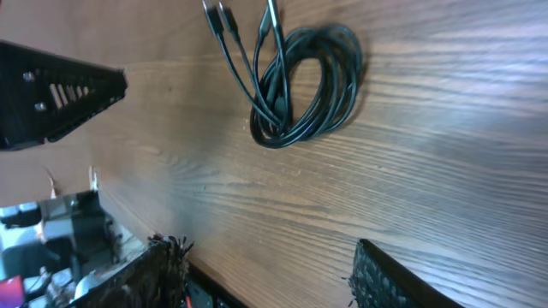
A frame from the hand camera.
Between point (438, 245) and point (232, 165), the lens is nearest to point (438, 245).
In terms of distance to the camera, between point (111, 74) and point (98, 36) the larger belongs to point (98, 36).
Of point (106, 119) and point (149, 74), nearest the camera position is point (149, 74).
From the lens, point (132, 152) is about 63.4 centimeters away.
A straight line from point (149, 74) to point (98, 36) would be 28.6 centimeters long.
